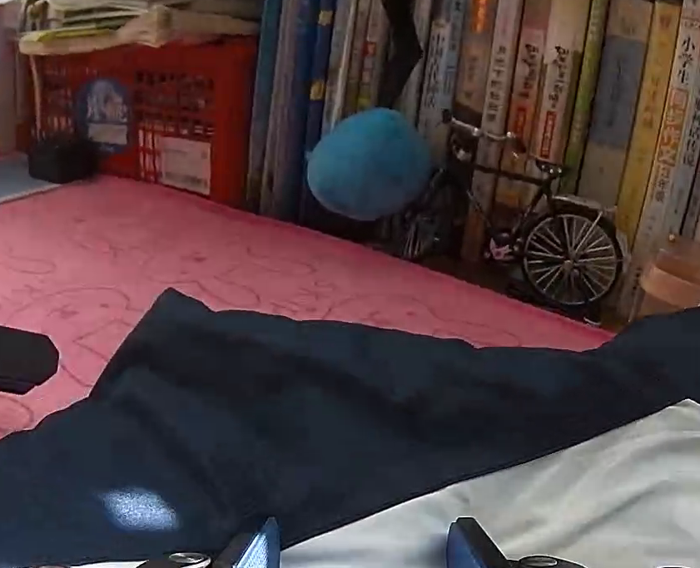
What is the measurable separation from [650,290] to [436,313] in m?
0.126

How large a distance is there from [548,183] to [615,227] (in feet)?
0.166

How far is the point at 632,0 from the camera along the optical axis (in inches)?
13.45

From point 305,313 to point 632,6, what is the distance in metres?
0.284

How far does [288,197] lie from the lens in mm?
465

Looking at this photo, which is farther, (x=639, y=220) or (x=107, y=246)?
(x=107, y=246)

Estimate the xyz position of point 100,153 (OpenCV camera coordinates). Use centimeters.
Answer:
(-23.8, -13.2, 56.2)

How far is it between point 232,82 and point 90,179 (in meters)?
0.199

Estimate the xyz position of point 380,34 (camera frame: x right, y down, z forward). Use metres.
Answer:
(0.020, -0.169, 0.398)

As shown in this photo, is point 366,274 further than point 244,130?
No

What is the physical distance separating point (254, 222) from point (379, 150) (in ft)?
0.395

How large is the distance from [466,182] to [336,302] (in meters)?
0.126

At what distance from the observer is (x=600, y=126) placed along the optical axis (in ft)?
1.232

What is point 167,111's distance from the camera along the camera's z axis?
49.2 centimetres

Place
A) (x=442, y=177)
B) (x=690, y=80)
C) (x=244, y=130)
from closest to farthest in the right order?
(x=690, y=80) < (x=442, y=177) < (x=244, y=130)

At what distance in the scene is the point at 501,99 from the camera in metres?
0.388

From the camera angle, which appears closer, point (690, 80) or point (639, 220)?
point (690, 80)

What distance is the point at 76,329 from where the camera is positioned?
0.307 metres

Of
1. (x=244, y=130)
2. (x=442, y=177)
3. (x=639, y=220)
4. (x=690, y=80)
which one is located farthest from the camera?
(x=244, y=130)

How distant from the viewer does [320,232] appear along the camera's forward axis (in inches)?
18.16

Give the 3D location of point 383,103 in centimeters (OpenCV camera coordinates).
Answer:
(2.1, -12.0, 40.0)

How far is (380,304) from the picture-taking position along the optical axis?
359 millimetres

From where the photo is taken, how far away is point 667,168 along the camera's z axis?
0.349m
